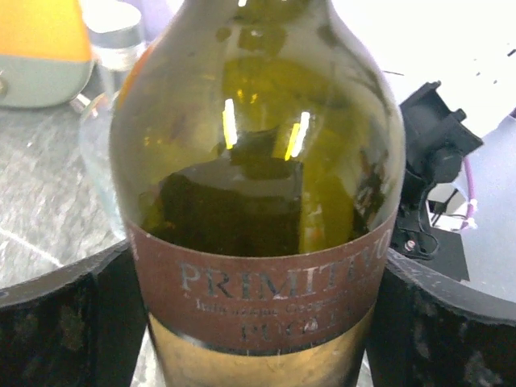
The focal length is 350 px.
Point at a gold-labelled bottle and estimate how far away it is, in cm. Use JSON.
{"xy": [258, 133], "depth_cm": 6.3}
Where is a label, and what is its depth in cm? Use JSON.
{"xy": [251, 306], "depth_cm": 7.2}
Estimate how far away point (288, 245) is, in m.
0.066
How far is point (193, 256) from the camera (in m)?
0.067
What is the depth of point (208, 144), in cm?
6.2
